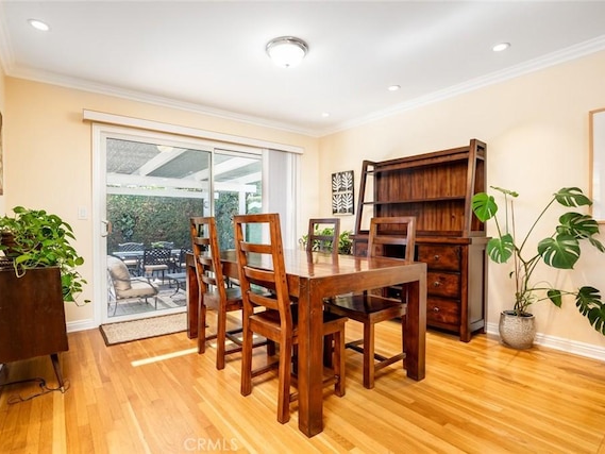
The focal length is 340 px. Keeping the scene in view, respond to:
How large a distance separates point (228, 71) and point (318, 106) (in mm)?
1281

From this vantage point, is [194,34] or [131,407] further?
[194,34]

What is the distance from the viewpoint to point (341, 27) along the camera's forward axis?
236cm

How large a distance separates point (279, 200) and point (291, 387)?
9.64ft

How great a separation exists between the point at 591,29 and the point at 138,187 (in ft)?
13.3

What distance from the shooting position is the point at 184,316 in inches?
145

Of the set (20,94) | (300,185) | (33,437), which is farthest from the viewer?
(300,185)

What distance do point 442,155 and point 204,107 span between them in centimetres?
268

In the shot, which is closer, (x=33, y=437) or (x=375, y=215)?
(x=33, y=437)

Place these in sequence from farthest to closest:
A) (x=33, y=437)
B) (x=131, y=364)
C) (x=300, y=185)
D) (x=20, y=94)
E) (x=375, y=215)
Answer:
1. (x=300, y=185)
2. (x=375, y=215)
3. (x=20, y=94)
4. (x=131, y=364)
5. (x=33, y=437)

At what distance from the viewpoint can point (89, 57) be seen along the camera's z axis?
9.03 feet

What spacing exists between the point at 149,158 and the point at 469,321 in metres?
3.53

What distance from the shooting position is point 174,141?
12.4 feet

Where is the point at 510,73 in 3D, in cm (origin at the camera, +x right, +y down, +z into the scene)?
(184, -135, 299)

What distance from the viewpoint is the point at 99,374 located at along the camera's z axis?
223 cm

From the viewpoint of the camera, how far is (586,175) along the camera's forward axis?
2.59 metres

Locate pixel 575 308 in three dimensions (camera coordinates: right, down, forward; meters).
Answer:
(2.14, 0.64, 2.66)

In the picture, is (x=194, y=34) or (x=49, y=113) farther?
(x=49, y=113)

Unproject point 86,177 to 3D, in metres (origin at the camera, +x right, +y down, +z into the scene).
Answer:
(-2.10, -0.49, 3.25)

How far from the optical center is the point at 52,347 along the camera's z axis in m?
1.98

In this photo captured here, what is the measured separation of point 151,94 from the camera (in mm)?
3521

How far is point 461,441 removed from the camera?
156 centimetres

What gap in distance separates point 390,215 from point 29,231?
3280 mm
